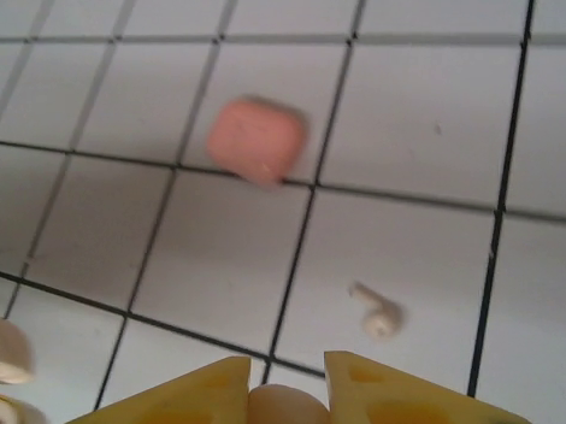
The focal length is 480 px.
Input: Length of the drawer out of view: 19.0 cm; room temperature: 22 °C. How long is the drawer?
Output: The drawer is 19.0 cm long.
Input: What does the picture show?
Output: A gripper is above a white tiled surface with dark lines, where a pink rounded block and a small pale earbud-like piece are lying.
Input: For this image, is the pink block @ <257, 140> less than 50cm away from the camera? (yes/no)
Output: yes
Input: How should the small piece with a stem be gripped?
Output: Gently, with a light pinch.
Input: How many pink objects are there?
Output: There is one pink object.
